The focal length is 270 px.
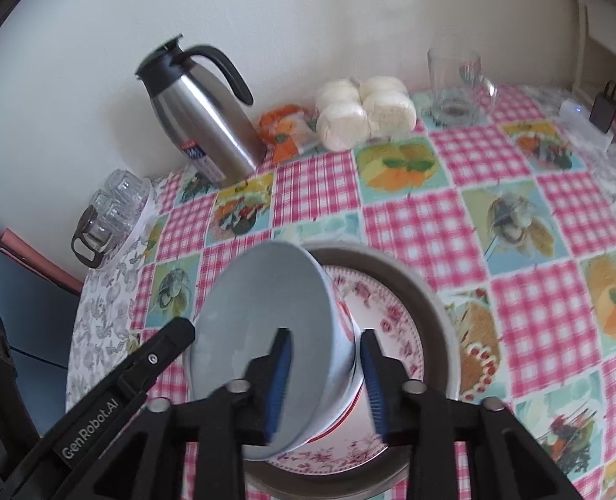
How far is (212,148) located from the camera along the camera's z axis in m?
0.39

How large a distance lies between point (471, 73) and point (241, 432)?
42.6cm

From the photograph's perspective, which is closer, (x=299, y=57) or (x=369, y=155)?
(x=369, y=155)

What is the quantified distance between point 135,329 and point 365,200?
42.8cm

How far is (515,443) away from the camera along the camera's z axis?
0.04 m

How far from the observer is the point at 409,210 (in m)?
0.30

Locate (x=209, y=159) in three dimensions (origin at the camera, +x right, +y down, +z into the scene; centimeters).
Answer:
(-16.3, -15.0, 40.3)

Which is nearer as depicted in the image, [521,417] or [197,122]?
[521,417]

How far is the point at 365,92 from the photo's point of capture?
35.1 cm

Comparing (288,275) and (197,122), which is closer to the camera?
(288,275)

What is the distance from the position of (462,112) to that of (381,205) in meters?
0.21

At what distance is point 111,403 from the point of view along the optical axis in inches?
2.79

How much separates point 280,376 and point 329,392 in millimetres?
27

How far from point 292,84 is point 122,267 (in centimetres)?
52.8

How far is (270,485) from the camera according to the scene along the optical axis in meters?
0.15

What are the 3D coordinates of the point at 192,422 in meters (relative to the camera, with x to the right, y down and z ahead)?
(-0.037, 0.052, 0.065)

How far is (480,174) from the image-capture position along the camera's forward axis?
0.938ft

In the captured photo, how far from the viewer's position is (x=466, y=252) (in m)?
0.25

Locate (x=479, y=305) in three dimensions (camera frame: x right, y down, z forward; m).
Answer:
(0.169, 0.053, 0.223)

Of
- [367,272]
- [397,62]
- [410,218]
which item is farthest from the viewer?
[397,62]

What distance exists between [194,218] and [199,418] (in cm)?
43.5

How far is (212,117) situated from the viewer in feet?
1.18

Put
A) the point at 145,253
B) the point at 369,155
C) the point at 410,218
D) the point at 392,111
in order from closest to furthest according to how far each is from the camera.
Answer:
the point at 410,218 < the point at 392,111 < the point at 369,155 < the point at 145,253
